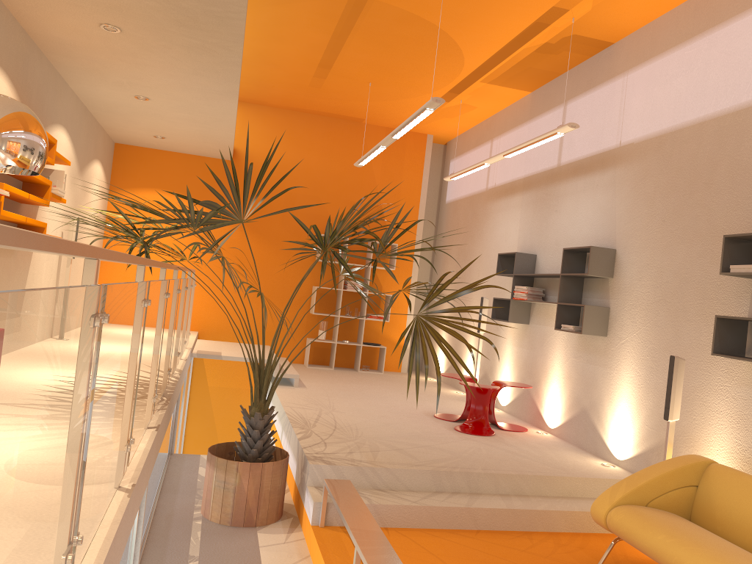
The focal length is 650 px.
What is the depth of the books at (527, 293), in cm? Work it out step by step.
Opposite edges: (514, 292), (544, 294)
Real span: about 32.7 cm
Span in the image = sqrt((544 - 514)^2 + (294 - 292)^2) = 30 px
Depth = focal length * real span / span in the image = 650 * 32.7 / 30 = 708.5 cm
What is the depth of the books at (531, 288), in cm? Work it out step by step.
Opposite edges: (514, 288), (545, 289)
Real span: about 33.4 cm
Span in the image = sqrt((545 - 514)^2 + (289 - 288)^2) = 31 px
Depth = focal length * real span / span in the image = 650 * 33.4 / 31 = 700.3 cm
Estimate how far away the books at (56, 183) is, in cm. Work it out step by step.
Opposite edges: (61, 170), (61, 197)
Real span: about 24.1 cm
Span in the image = 197 - 170 = 27 px
Depth = focal length * real span / span in the image = 650 * 24.1 / 27 = 580.2 cm
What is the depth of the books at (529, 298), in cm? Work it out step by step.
Opposite edges: (512, 298), (542, 299)
Real span: about 32.3 cm
Span in the image = sqrt((542 - 512)^2 + (299 - 298)^2) = 30 px
Depth = focal length * real span / span in the image = 650 * 32.3 / 30 = 699.8 cm
